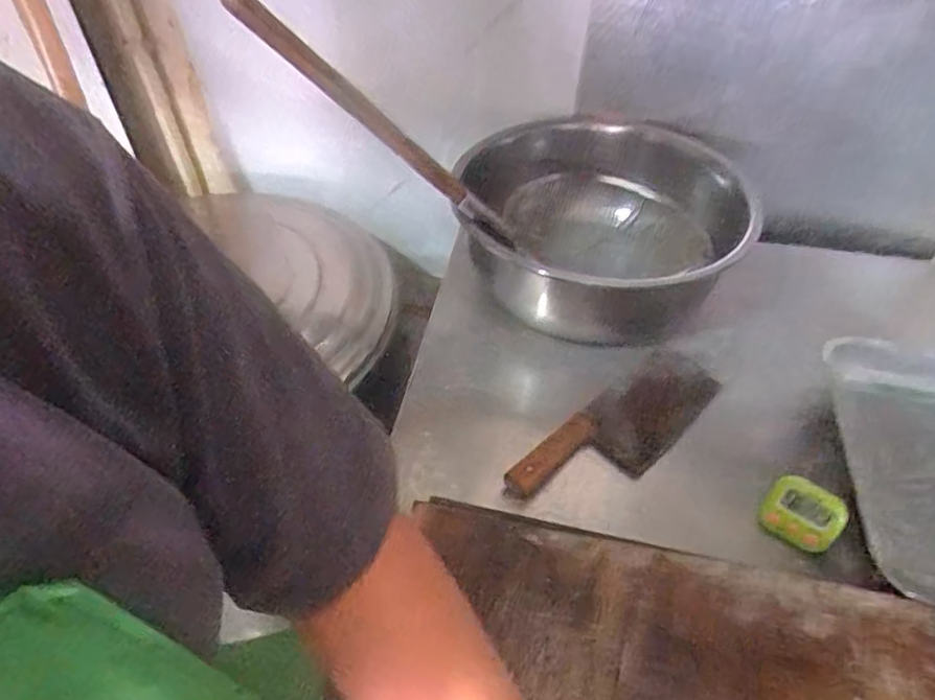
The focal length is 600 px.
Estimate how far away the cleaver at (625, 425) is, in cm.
65.4
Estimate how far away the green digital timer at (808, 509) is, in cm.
56.4
